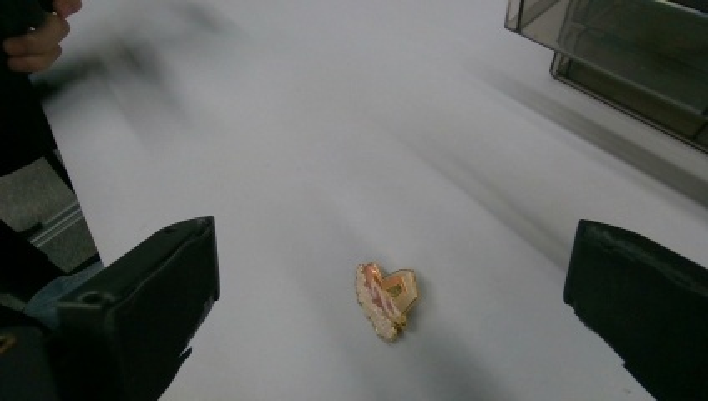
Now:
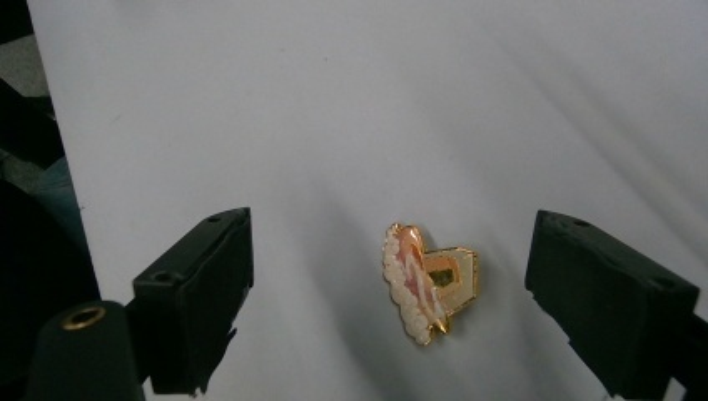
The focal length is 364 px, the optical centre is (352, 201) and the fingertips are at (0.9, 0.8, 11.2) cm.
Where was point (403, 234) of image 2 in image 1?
[366, 270]
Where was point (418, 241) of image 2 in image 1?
[377, 272]
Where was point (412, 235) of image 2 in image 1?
[373, 269]
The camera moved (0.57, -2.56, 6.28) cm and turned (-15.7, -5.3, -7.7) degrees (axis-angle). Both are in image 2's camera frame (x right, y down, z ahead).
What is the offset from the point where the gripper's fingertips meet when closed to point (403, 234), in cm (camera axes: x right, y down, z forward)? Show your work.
Match in image 1: (366, 270)
Lens distortion: small
With the camera's turn undone = (366, 270) rotated by (15.7, 5.3, 7.7) degrees = (397, 173)
Shift in y = 173 - 234 = -61 px
Pixels from centre = 173 - 201 = -28 px
Depth = (focal length · move down - pixels from centre · move ahead) / shift = (364 · (-2.56) - (-28) · 6.28) / (-61) = (-931.84 - (-175.84)) / (-61) = -756 / (-61) = 12.4 cm
Right of the camera = (x - centre x) · depth / focal length = (403 - 352) · 12.4 / 364 = 1.7 cm
Down from the camera = (y - centre y) · depth / focal length = (234 - 201) · 12.4 / 364 = 1.1 cm
From the fingertips = (right, down, depth) - fingertips = (1.7, 1.1, 12.4) - (0.9, 0.8, 11.2) = (0.8, 0.3, 1.2) cm
Between the fingers? maybe
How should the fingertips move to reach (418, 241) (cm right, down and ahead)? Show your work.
Match in image 1: (377, 272)
Lens distortion: small
With the camera's turn undone = (377, 272) rotated by (15.7, 5.3, 7.7) degrees = (408, 177)
Shift in y = 177 - 241 = -64 px
Pixels from centre = 177 - 201 = -24 px
Depth = (focal length · move down - pixels from centre · move ahead) / shift = (364 · (-2.56) - (-24) · 6.28) / (-64) = (-931.84 - (-150.72)) / (-64) = -781.12 / (-64) = 12.2 cm
Right of the camera = (x - centre x) · depth / focal length = (418 - 352) · 12.2 / 364 = 2.2 cm
Down from the camera = (y - centre y) · depth / focal length = (241 - 201) · 12.2 / 364 = 1.3 cm
From the fingertips = (right, down, depth) - fingertips = (2.2, 1.3, 12.2) - (0.9, 0.8, 11.2) = (1.3, 0.5, 1.0) cm
Between the fingers? maybe
